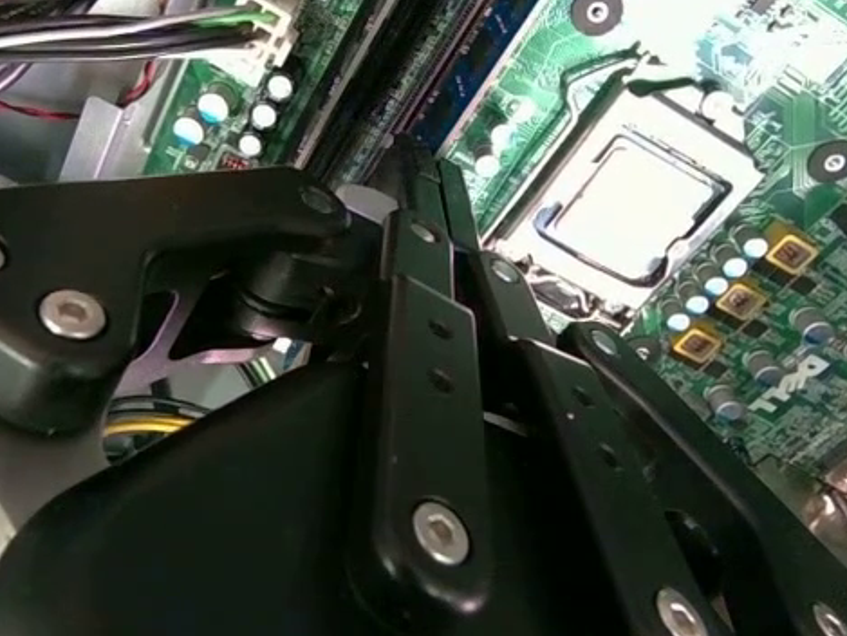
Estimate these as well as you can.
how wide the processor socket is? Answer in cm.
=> 5.5
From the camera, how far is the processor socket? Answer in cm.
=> 18.3
